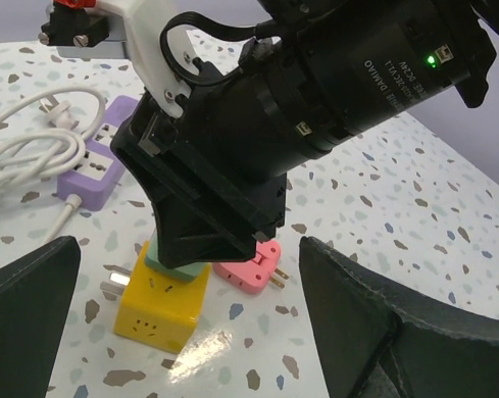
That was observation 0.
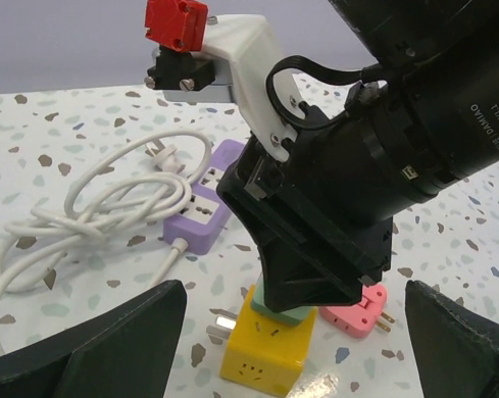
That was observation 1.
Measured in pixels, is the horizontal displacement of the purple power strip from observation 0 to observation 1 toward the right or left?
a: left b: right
b
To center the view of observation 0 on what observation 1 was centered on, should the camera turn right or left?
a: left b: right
a
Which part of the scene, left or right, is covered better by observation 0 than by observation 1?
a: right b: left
a
